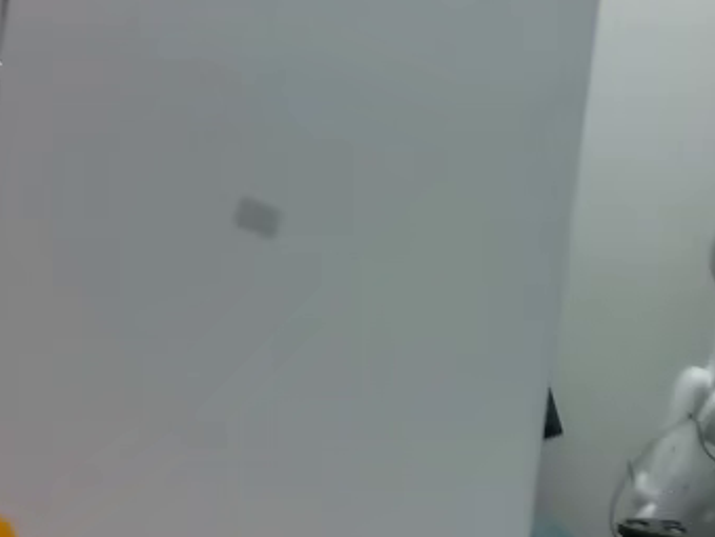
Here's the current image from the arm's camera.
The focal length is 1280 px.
### depth from camera for the point at <638, 169>
258.1 centimetres

### depth from camera for the point at <615, 22>
261.2 centimetres

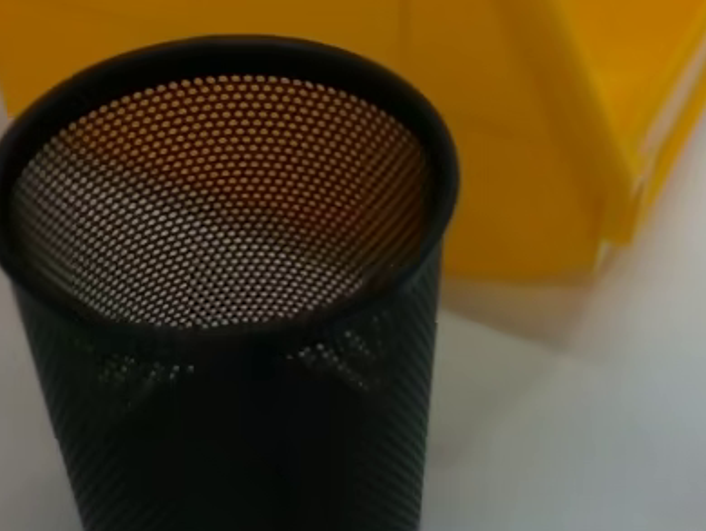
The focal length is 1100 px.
### depth from camera for the point at <417, 203>
20.7 centimetres

### depth from camera for the point at <236, 102>
23.0 centimetres

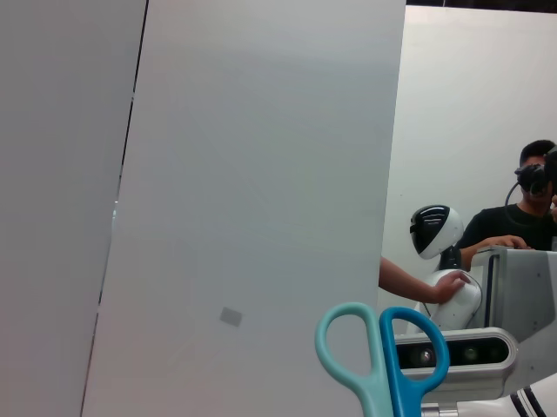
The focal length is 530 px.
### depth from camera for the point at <272, 287>
76.4 centimetres

### depth from camera for the point at <431, 242>
201.4 centimetres

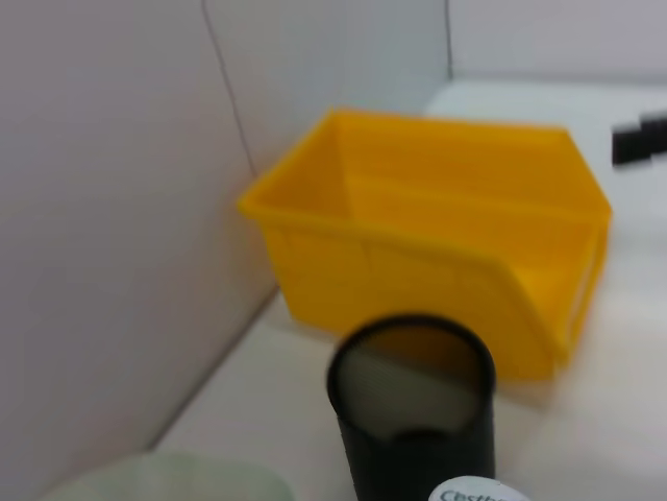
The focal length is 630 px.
### depth from camera for the point at <190, 190>
42.8 centimetres

### depth from camera for the point at <585, 471>
36.5 centimetres

